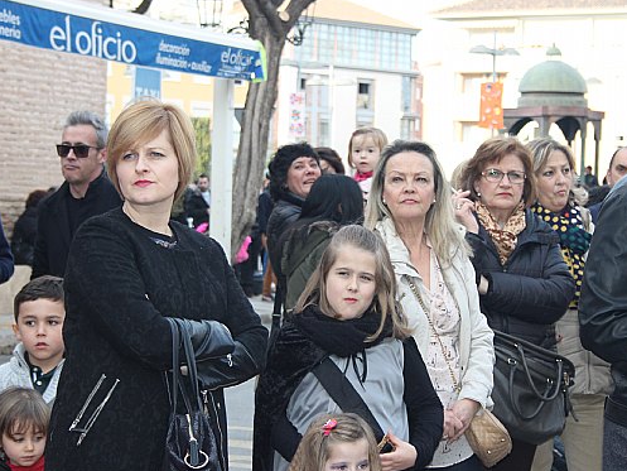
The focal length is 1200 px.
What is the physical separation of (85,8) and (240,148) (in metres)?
6.45

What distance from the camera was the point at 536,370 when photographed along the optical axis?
5441mm

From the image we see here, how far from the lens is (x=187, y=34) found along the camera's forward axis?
13.4m

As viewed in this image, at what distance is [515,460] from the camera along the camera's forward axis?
562 cm

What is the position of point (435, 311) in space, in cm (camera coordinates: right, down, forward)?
(51, 32, 503)

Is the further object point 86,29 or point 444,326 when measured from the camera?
point 86,29

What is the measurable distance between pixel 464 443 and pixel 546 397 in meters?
0.62

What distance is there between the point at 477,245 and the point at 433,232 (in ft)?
1.50

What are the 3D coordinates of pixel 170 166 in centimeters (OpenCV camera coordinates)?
(-44, -22, 374)

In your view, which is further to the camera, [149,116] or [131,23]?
[131,23]

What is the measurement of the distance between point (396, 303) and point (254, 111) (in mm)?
13484

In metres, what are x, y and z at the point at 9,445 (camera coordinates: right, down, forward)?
(-1.17, 0.80, 4.63)

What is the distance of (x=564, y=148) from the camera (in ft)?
21.8

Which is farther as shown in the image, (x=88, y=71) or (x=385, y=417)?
(x=88, y=71)

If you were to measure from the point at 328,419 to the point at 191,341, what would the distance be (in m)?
0.94

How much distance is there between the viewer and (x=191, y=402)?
349 centimetres

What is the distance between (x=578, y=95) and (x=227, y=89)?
4750mm

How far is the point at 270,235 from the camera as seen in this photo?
720cm

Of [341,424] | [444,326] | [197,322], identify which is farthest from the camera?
[444,326]

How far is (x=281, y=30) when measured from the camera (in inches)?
691

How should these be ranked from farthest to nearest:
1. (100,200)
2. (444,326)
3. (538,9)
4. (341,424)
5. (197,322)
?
(538,9)
(100,200)
(444,326)
(341,424)
(197,322)

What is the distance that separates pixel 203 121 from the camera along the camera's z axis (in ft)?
232

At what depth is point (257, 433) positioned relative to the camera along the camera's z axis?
4.57m
